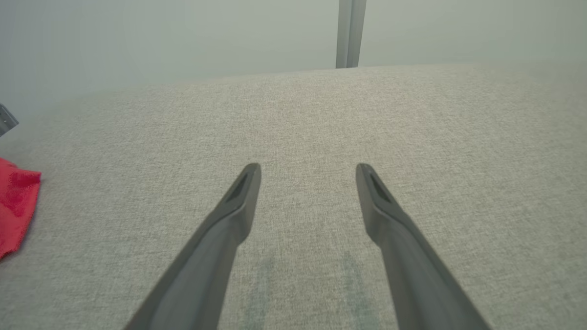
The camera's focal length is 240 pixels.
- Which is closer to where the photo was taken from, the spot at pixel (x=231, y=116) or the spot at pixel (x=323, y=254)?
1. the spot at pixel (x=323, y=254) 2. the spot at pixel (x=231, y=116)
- 1
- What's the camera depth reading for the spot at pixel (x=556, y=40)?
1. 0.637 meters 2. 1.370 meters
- 1
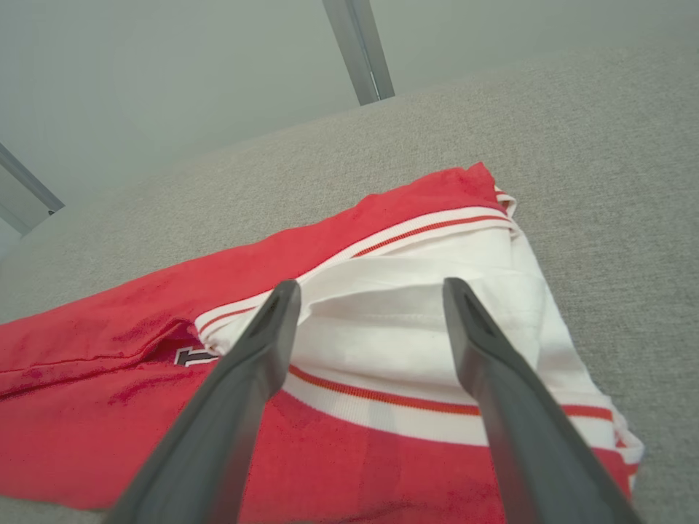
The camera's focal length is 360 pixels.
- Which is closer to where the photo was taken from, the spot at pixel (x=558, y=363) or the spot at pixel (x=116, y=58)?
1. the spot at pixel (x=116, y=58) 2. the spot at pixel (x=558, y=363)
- 2
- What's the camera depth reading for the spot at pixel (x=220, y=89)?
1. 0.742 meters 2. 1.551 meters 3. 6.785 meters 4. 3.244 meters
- 1
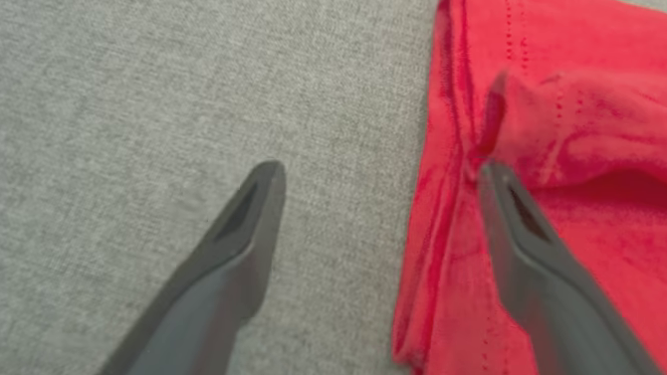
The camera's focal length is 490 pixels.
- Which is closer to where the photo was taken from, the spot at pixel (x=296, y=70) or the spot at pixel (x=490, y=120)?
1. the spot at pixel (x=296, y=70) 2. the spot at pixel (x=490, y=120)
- 2
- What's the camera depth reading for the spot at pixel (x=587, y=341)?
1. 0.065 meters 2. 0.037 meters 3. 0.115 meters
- 1
